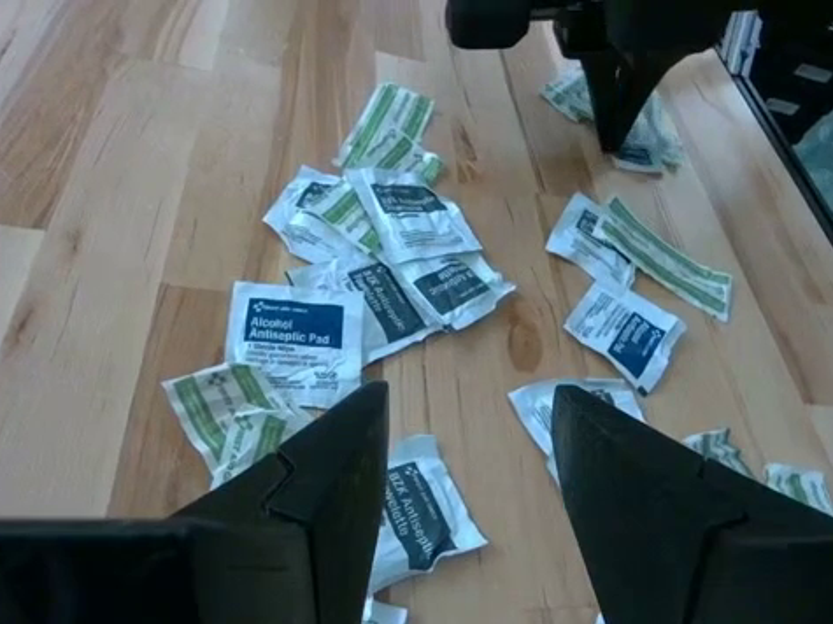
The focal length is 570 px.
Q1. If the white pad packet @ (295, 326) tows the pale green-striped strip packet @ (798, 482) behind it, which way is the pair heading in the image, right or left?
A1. Left

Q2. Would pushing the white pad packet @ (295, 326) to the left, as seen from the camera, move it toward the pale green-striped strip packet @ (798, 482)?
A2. No

